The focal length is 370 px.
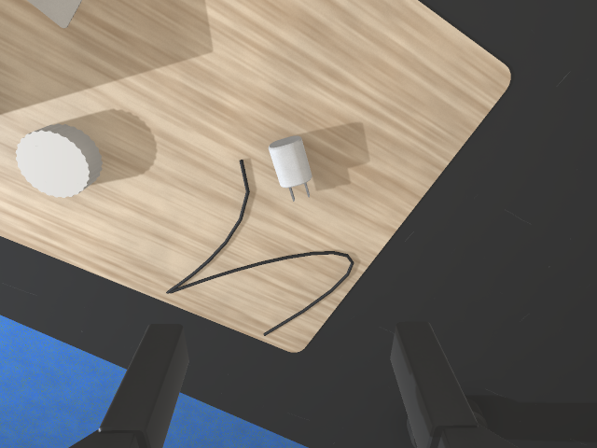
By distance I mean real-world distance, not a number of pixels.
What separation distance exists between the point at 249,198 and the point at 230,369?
207 mm

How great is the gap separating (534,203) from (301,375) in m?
0.291

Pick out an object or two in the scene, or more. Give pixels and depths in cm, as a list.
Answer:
- plug (290,162): 27.7 cm
- cap (59,160): 27.4 cm

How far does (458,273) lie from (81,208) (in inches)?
13.59

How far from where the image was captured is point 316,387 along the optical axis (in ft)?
1.395

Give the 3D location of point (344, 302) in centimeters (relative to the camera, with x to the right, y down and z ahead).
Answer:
(4.6, 7.8, 36.9)

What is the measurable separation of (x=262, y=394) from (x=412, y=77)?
364mm

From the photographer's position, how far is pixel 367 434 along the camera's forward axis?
1.530ft

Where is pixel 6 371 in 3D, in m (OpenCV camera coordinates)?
(-0.984, 0.499, 1.253)

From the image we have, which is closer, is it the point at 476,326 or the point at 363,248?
the point at 363,248

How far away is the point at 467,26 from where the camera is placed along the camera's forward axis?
25.9 cm

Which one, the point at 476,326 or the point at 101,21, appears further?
the point at 476,326

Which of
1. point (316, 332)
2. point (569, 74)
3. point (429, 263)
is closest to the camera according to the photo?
point (569, 74)

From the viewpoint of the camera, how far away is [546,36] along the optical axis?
26.4 cm

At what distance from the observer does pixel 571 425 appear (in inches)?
18.35

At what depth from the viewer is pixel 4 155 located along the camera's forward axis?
293 mm

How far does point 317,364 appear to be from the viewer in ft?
1.339

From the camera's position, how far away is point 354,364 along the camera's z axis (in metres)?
0.409
